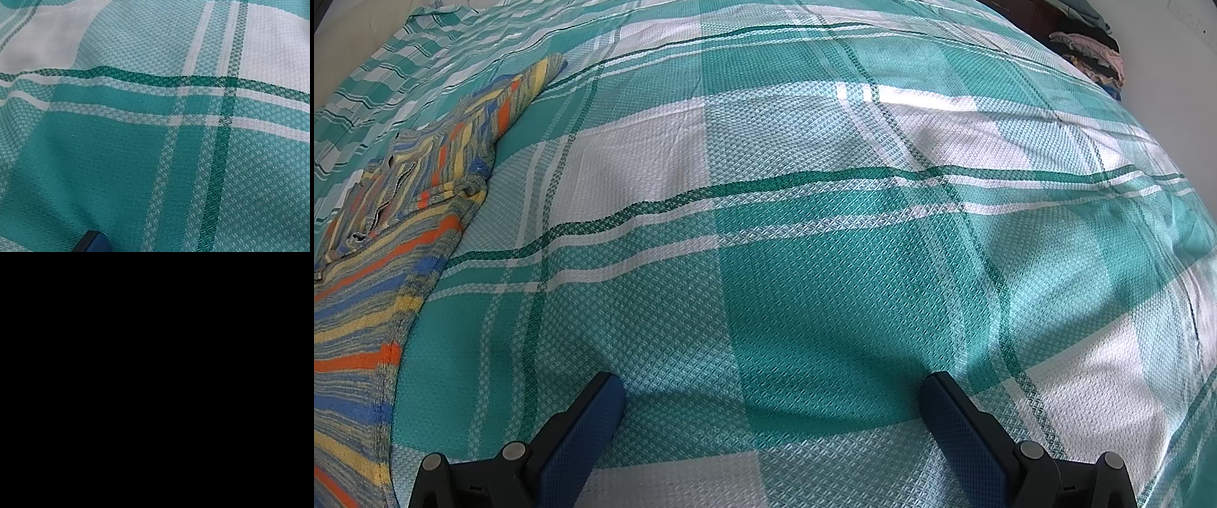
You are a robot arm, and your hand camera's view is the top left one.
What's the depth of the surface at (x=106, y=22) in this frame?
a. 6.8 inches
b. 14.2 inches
a.
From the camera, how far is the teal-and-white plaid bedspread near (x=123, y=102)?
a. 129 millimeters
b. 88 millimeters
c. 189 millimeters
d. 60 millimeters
a.
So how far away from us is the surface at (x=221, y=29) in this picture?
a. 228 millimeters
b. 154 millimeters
b.
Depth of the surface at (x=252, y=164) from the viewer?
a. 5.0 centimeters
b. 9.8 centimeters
b.
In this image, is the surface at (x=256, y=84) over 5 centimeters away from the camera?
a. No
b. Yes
b.
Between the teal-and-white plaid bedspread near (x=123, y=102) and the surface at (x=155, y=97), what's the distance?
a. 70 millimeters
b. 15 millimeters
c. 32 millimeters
b.
